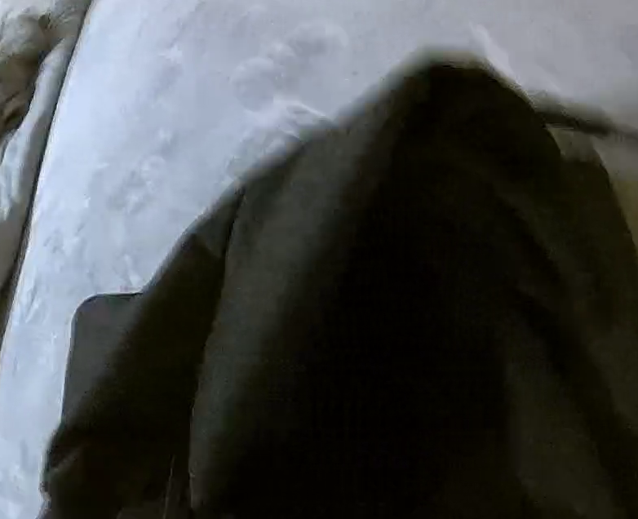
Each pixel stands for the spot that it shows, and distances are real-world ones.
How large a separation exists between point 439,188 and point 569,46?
0.272 feet

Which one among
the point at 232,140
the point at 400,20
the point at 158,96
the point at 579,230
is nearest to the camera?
the point at 579,230

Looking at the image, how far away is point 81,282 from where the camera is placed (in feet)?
1.42

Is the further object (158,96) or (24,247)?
(24,247)

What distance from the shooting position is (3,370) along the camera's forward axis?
59.2cm

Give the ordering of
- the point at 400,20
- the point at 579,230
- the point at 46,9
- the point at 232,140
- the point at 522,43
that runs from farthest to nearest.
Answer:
1. the point at 46,9
2. the point at 232,140
3. the point at 400,20
4. the point at 522,43
5. the point at 579,230

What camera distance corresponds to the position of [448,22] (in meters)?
0.19

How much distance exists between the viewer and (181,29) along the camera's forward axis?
1.550 ft

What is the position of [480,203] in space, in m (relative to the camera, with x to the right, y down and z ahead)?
(0.045, -0.016, 0.134)

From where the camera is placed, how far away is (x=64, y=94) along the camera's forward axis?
980 millimetres

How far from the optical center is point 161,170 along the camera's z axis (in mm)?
373

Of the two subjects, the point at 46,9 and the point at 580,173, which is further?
the point at 46,9

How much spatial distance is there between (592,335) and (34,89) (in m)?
1.46

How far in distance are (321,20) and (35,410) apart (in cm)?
43.4

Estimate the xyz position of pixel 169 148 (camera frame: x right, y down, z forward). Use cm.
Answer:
(-11.3, -8.9, 37.4)

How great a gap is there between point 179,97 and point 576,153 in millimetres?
343

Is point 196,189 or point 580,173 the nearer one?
point 580,173

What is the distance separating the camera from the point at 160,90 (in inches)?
17.80

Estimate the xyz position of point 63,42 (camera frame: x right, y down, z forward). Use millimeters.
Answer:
(-656, -627, 1161)

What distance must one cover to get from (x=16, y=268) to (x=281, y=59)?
68.5cm

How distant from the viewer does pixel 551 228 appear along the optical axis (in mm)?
131

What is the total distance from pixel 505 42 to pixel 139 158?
0.34m

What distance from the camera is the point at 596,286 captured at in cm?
12.5
